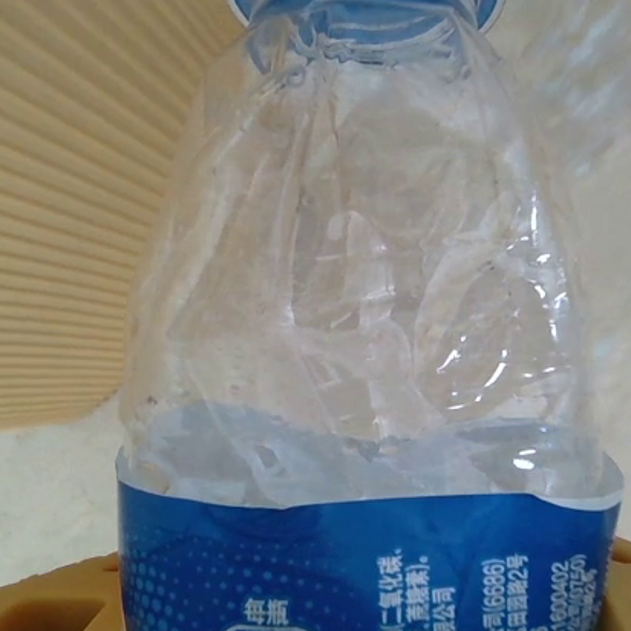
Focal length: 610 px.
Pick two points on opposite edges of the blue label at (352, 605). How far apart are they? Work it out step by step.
Actual size: about 5.0 cm
Endpoints: (123, 599), (597, 612)
Apparent size = sqrt((597 - 123)^2 + (612 - 599)^2) = 474 px
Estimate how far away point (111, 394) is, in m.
0.255
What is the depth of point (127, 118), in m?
0.158
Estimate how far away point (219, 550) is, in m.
0.054
